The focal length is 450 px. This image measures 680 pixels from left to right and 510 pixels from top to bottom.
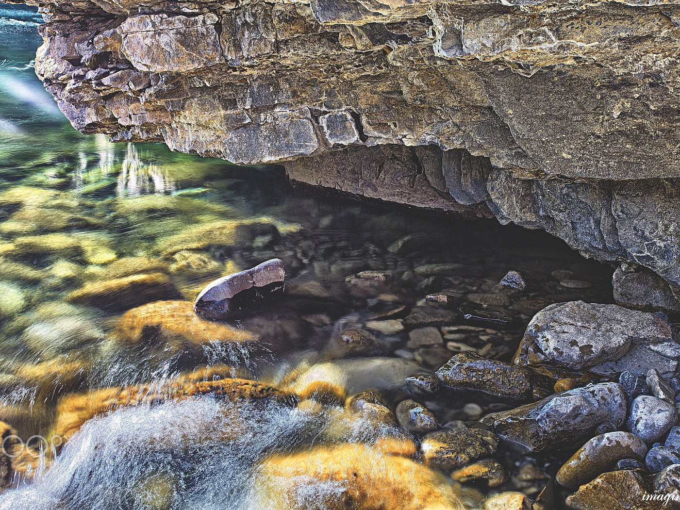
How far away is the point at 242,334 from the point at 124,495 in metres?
1.94

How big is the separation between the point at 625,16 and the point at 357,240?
504cm

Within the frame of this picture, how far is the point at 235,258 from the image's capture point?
6.77m

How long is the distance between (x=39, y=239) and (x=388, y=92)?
18.8ft

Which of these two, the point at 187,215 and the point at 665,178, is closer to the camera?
the point at 665,178

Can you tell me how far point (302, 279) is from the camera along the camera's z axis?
20.4ft

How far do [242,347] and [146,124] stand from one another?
15.3 feet

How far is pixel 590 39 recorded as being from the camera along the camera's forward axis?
9.89 feet

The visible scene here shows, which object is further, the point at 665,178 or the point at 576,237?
the point at 576,237

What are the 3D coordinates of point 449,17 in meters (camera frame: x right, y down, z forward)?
(0.79, -1.73, 3.24)

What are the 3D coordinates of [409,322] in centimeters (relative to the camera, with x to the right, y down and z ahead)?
(80, 78, 516)

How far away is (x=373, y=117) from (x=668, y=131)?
127 inches

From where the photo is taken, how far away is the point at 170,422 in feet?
12.5

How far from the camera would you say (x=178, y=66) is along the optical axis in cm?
504

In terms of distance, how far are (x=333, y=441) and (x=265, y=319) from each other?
1976 mm

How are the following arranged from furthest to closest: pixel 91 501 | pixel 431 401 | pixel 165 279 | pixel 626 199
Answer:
pixel 165 279 → pixel 626 199 → pixel 431 401 → pixel 91 501

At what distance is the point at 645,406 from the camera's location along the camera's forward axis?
338 centimetres

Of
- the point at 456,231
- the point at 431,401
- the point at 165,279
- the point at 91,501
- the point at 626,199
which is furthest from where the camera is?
the point at 456,231

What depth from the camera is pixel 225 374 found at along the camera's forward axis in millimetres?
4315

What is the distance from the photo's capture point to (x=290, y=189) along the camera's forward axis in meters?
9.88

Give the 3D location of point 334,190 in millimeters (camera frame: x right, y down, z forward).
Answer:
(-109, -1313, 9071)

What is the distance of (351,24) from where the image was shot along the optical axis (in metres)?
3.86

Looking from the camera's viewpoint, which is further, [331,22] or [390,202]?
[390,202]
